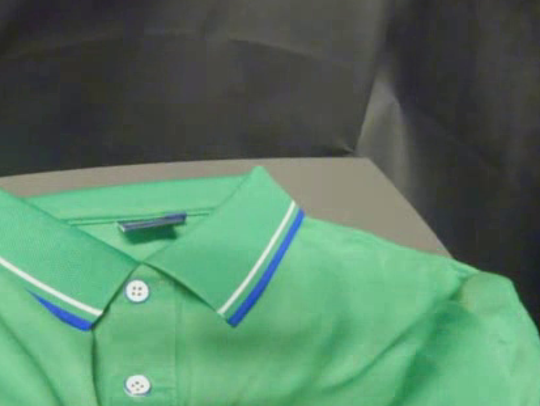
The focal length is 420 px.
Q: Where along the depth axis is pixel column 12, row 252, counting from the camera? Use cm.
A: 14.3 centimetres
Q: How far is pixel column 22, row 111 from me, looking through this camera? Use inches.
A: 20.1 inches
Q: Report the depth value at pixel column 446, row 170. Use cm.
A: 56.4 centimetres
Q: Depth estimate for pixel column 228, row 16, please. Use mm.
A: 542 millimetres
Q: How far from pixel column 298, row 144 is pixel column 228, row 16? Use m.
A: 0.268 metres
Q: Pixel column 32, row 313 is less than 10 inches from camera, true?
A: yes
